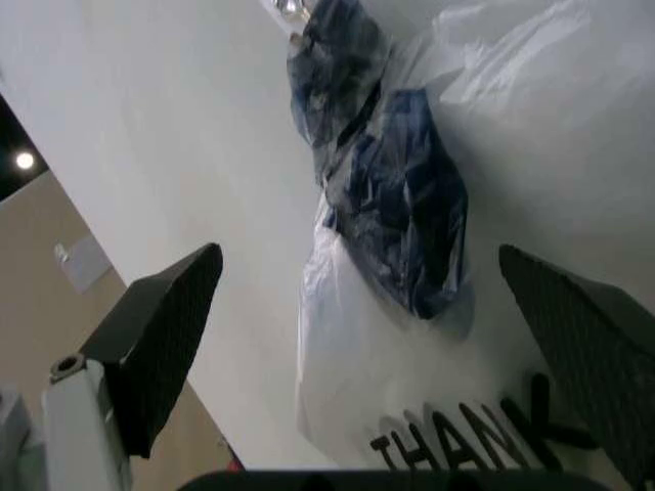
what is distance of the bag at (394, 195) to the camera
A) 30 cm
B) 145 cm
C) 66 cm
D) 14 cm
D
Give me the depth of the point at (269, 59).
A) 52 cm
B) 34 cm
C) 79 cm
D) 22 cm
D
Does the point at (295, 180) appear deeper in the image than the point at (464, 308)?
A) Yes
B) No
A
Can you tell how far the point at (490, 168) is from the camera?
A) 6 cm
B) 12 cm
B
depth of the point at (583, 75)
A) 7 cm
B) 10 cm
B
